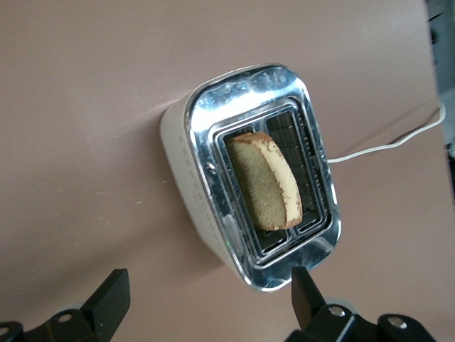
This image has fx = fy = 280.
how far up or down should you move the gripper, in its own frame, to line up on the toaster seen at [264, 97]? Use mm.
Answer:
Shift 122 millimeters up.
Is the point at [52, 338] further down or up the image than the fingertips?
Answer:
In the image, the point at [52, 338] appears further down.
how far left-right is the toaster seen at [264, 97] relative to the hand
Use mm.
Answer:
About 49 millimeters right.
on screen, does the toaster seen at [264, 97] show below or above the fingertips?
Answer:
The toaster seen at [264, 97] appears above the fingertips in the frame.
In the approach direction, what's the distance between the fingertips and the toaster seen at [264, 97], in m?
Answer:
Roughly 0.140 meters ahead of the tips.
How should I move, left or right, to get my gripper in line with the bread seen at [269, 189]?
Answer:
Right, I think.
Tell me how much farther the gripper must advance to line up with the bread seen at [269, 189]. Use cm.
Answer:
Around 10.8 centimeters forward.
